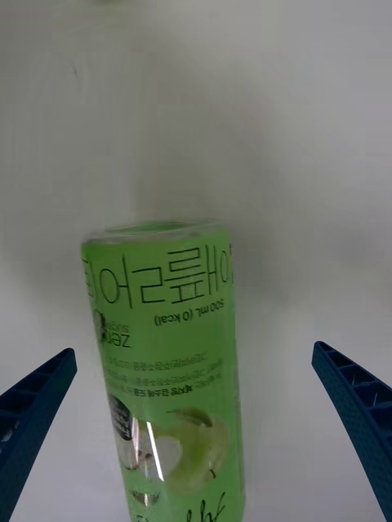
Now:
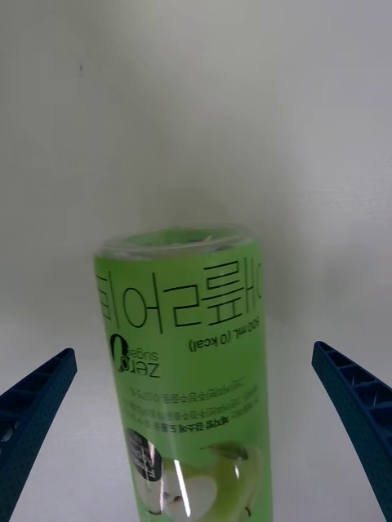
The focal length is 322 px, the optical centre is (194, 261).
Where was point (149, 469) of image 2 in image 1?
[125, 429]
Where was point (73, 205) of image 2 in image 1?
[72, 198]
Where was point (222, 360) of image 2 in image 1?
[185, 335]
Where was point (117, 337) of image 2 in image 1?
[96, 312]
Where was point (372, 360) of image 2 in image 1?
[345, 348]
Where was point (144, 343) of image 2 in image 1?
[117, 317]
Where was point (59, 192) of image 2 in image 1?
[60, 186]
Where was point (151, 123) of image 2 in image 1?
[140, 124]
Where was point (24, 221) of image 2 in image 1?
[31, 212]
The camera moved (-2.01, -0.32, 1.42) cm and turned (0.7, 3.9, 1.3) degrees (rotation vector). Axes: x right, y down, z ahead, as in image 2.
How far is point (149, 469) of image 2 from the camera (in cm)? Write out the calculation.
Match in image 1: (125, 429)
Lens distortion: small
With the camera's turn undone = (125, 429) rotated by (-0.7, -3.9, -1.3) degrees = (105, 439)
Disparity in x = 105 - 149 = -44 px
Pixels from centre = 105 - 194 = -89 px
Depth = (focal length · move right - pixels from centre · move ahead) / disparity = (322 · (-2.01) - (-89) · 1.42) / (-44) = (-647.22 - (-126.38)) / (-44) = -520.84 / (-44) = 11.8 cm
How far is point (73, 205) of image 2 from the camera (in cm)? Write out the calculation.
Match in image 1: (72, 198)
Lens distortion: small
With the camera's turn undone = (72, 198) rotated by (-0.7, -3.9, -1.3) degrees = (45, 203)
Disparity in x = 45 - 73 = -28 px
Pixels from centre = 45 - 194 = -149 px
Depth = (focal length · move right - pixels from centre · move ahead) / disparity = (322 · (-2.01) - (-149) · 1.42) / (-28) = (-647.22 - (-211.58)) / (-28) = -435.64 / (-28) = 15.6 cm
